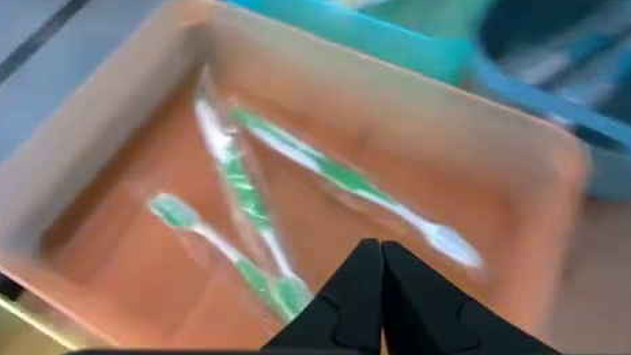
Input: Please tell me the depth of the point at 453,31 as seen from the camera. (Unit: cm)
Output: 33.2 cm
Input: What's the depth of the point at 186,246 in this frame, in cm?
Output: 26.1 cm
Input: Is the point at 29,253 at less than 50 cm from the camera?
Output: yes
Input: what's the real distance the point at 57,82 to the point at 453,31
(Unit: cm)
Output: 155.7 cm
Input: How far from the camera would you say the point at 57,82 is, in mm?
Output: 1531 mm
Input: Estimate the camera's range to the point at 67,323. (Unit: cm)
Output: 24.6 cm
